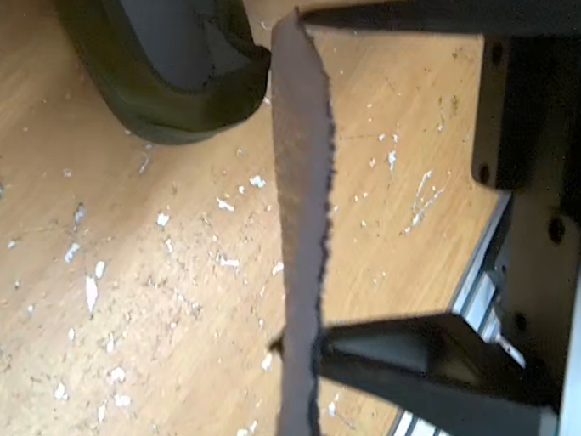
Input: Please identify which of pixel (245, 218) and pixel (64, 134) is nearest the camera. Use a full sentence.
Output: Comparing how far pixel (245, 218) and pixel (64, 134) are from the camera, the nearer is pixel (64, 134).
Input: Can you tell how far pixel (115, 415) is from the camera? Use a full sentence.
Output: Pixel (115, 415) lies at roughly 28.6 centimetres from the camera.
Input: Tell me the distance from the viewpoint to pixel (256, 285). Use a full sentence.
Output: The depth of pixel (256, 285) is 33.8 centimetres.
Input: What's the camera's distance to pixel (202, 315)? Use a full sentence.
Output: Pixel (202, 315) appears at a camera distance of 31.4 centimetres.
